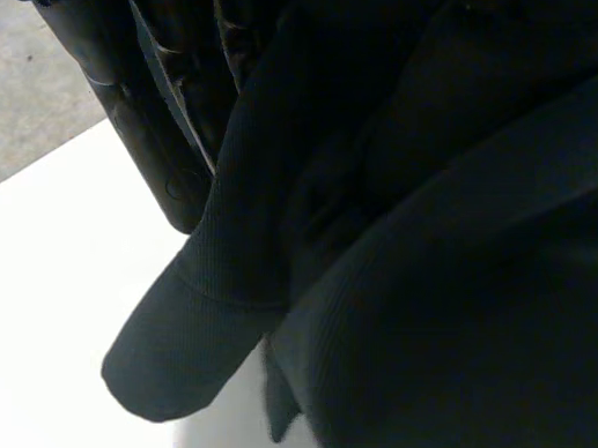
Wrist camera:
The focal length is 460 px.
Query: Give me the depth of the spot at <72, 96>. Report lengths in cm. Tell me briefly.
Result: It's about 56.6 cm away.
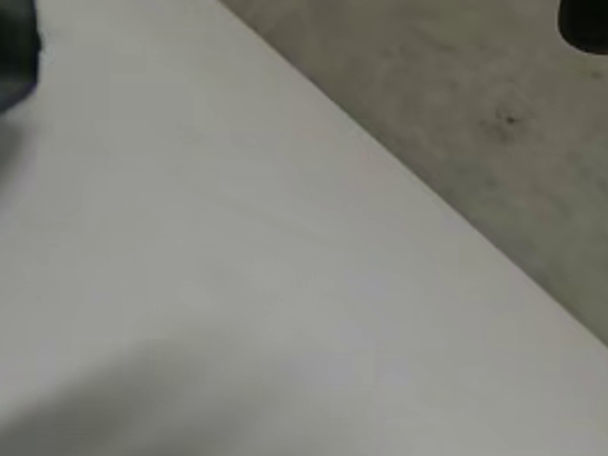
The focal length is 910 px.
Query: Give me the depth of the spot at <253, 429>. Report lengths in cm. Tell me briefly.
Result: It's about 31.3 cm away.
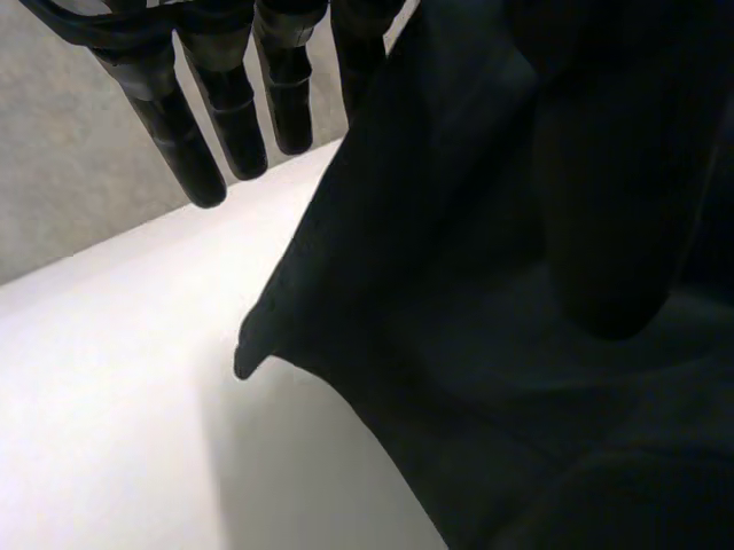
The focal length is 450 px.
Query: Give me the depth of the spot at <192, 497>. Report lengths in cm. Tell me briefly.
Result: It's about 20.9 cm away.
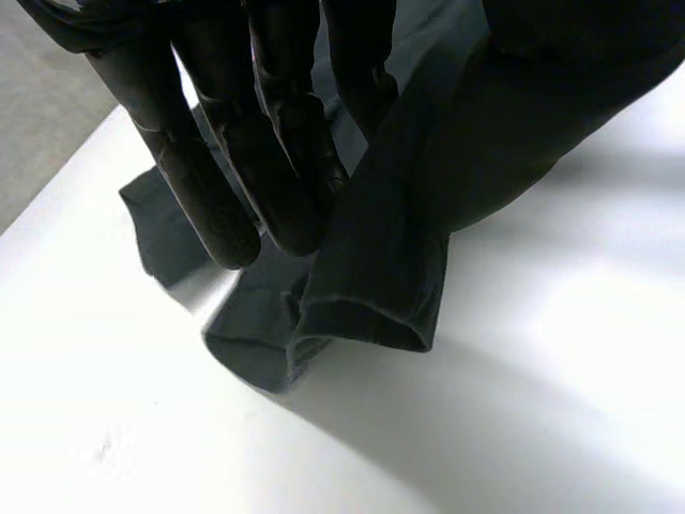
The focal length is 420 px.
Query: Give me the depth of the spot at <90, 126>. Report lengths in cm. Tell me briefly.
Result: It's about 73.5 cm away.
